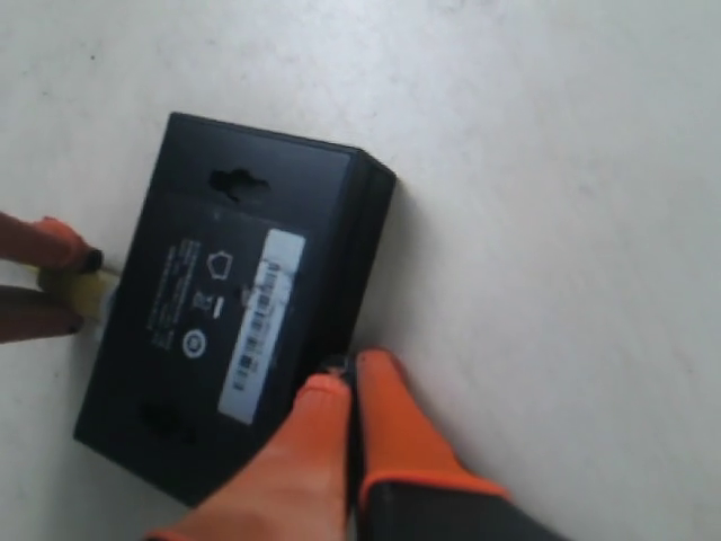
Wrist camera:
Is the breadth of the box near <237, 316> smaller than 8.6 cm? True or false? true
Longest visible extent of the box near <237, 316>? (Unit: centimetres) ~7.8 cm
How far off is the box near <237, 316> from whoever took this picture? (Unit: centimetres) ~11.2 cm
